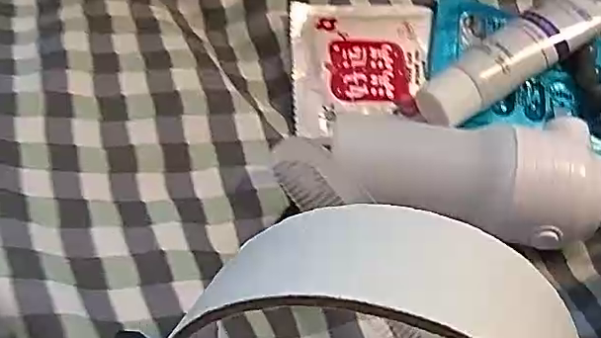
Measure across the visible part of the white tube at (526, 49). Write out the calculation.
True size ~ 2.3 cm
Edges: (508, 22), (541, 72)
Size in the image = sqrt((541 - 508)**2 + (72 - 22)**2) = 60 px
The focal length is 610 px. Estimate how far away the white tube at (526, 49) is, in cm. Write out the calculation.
Distance = focal length * true size / size in the image = 610 * 2.3 / 60 = 23.4 cm
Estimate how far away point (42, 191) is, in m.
0.149
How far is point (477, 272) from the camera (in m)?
0.094
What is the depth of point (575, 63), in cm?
23.6
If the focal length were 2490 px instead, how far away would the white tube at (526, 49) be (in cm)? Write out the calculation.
Distance = focal length * true size / size in the image = 2490 * 2.3 / 60 = 95.5 cm
